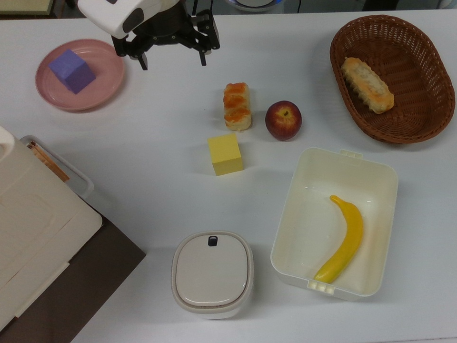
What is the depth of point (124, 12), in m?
0.48
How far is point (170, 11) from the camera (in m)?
0.53
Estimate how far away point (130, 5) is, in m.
0.48
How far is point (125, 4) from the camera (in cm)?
47.7
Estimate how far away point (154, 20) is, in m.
0.54
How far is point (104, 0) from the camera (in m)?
0.48
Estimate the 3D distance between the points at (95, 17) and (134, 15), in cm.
4.2
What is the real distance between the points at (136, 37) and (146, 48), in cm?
2.9
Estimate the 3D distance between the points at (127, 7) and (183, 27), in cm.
12.5
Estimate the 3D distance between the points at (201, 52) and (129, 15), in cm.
17.6
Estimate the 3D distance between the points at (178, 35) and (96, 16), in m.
0.14
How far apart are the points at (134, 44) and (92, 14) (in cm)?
15.7
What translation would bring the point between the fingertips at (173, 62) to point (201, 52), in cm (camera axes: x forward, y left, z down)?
-3.5, -5.1, -0.7
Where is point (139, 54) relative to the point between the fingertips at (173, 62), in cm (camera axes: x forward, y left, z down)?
-5.3, 3.7, 0.1
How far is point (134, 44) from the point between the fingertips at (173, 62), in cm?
7.0
